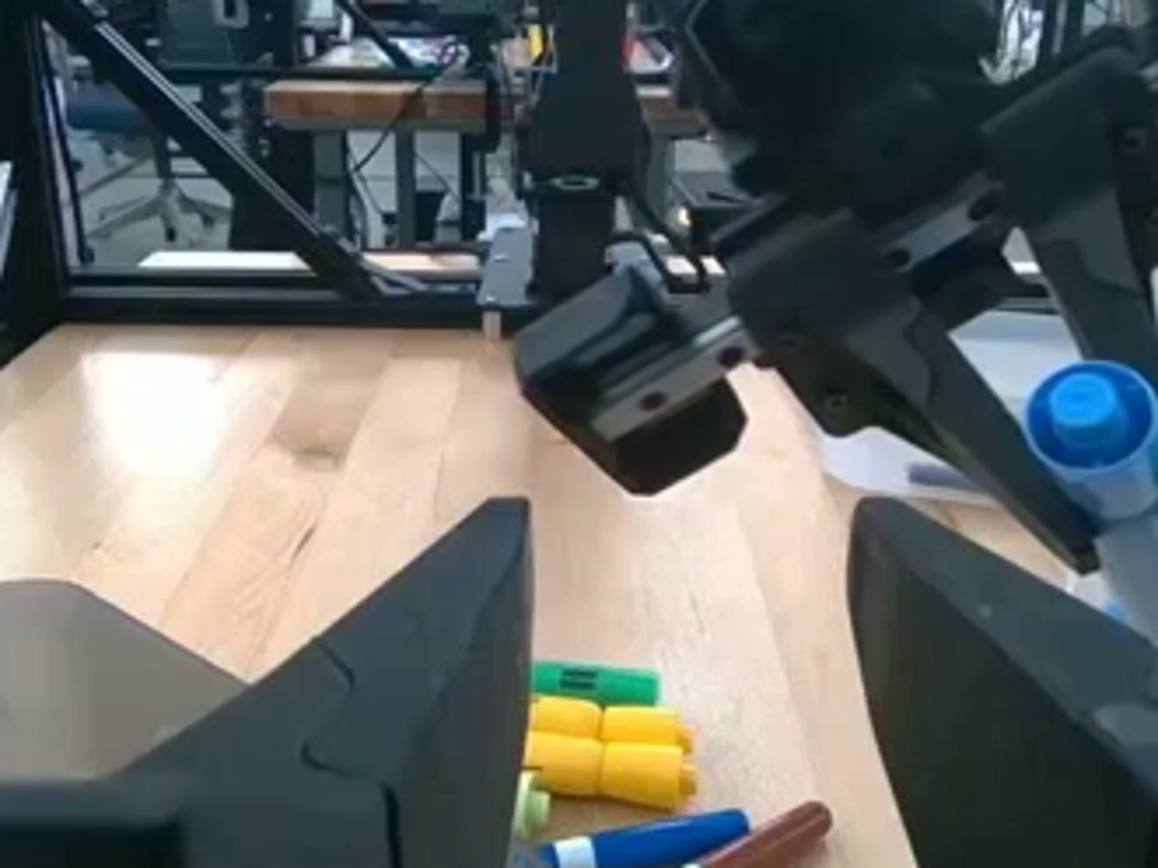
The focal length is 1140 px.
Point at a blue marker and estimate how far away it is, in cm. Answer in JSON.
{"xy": [634, 848], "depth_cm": 32.4}
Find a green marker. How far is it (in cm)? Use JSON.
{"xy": [620, 687], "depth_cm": 38.2}
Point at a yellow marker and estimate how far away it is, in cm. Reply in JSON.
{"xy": [589, 771], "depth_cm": 35.0}
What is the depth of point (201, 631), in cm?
45.7
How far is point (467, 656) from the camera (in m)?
0.076
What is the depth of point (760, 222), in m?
0.247
